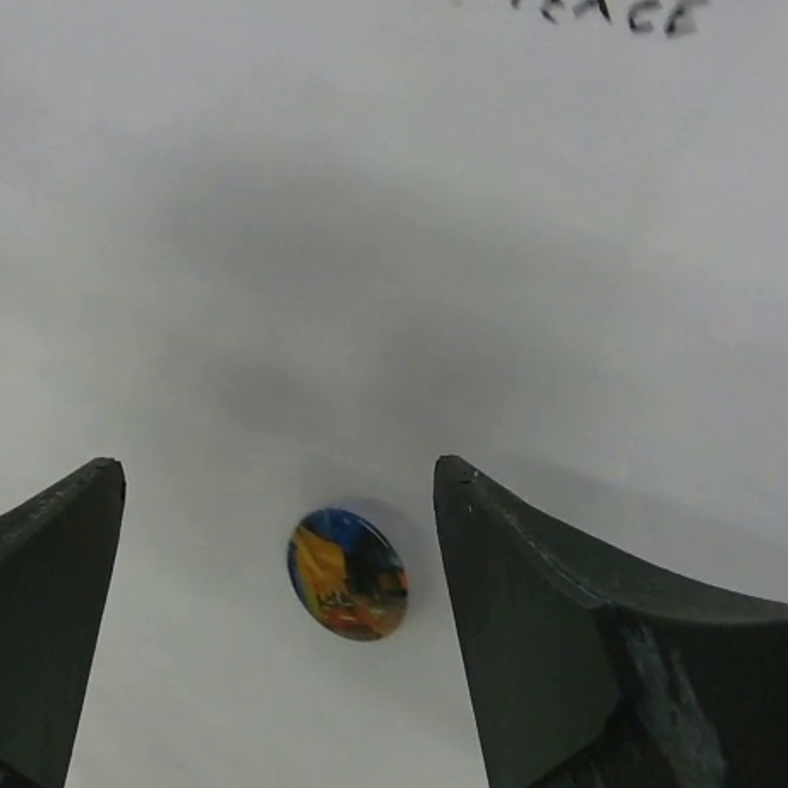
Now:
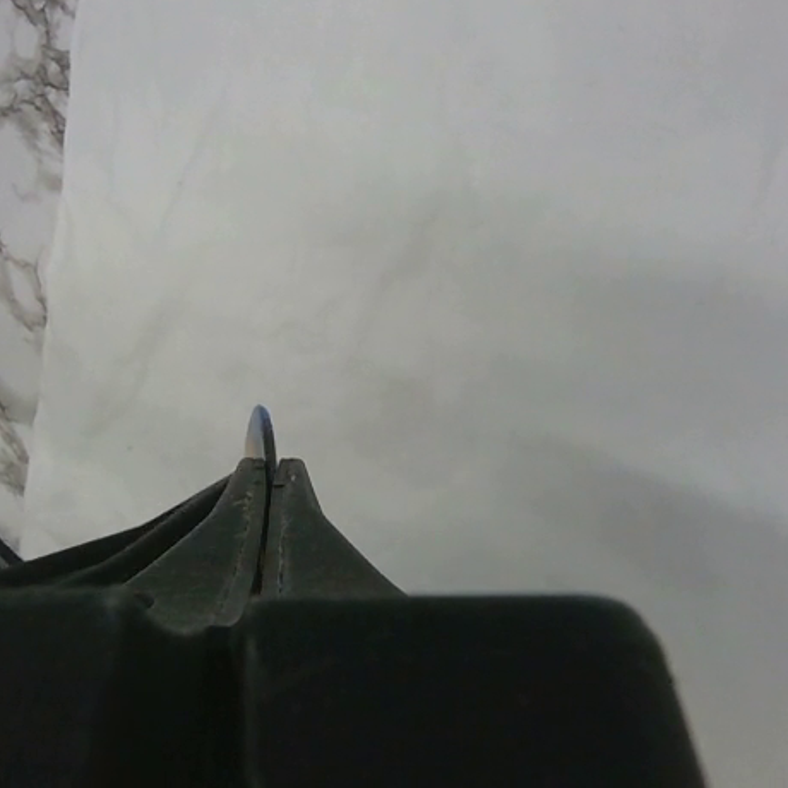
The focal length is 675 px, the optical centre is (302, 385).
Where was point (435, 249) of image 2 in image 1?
[249, 290]
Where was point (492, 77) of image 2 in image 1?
[329, 89]
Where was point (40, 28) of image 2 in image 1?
out of view
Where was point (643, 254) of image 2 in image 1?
[487, 331]
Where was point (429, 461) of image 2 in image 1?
[228, 545]
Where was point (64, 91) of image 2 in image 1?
out of view
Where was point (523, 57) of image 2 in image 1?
[366, 70]
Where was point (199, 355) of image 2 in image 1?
out of view
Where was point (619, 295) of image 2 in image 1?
[457, 375]
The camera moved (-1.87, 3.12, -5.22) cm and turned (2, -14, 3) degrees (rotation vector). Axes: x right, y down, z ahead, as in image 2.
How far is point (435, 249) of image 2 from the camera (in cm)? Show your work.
In image 1: (249, 290)
Lens distortion: small
Without the rotation = (249, 290) rotated by (-2, 14, -3) degrees = (411, 312)
Disparity in y = 312 - 249 = 63 px
Pixels from centre = 312 - 385 = -73 px
Depth = (focal length * move down - pixels from centre * move ahead) / disparity = (675 * 3.12 - (-73) * (-5.22)) / 63 = (2106 - 381.06) / 63 = 1724.94 / 63 = 27.4 cm
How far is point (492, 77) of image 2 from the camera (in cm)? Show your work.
In image 1: (329, 89)
Lens distortion: small
Without the rotation = (329, 89) rotated by (-2, 14, -3) degrees = (482, 101)
Disparity in y = 101 - 77 = 24 px
Pixels from centre = 101 - 385 = -284 px
Depth = (focal length * move down - pixels from centre * move ahead) / disparity = (675 * 3.12 - (-284) * (-5.22)) / 24 = (2106 - 1482.48) / 24 = 623.52 / 24 = 26.0 cm
